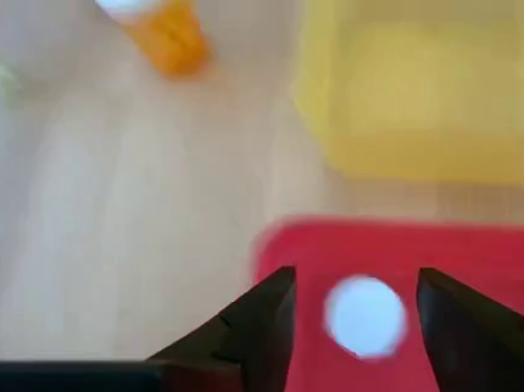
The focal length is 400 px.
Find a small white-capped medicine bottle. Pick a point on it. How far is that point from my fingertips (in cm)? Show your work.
Where the fingertips would meet: pixel (356, 292), depth ~ 11.0 cm
Small white-capped medicine bottle: pixel (367, 315), depth ~ 13.9 cm
Forward = object depth - fingertip depth = 13.9 - 11.0 = 2.9 cm
Right of the fingertips ~ 0.6 cm
Down from the fingertips ~ 1.3 cm
Distance = sqrt(forward**2 + right**2 + down**2) = sqrt(2.9**2 + 0.6**2 + 1.3**2) = 3.2 cm
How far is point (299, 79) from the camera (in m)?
0.23
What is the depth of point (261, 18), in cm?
26.0
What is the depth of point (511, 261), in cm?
18.2
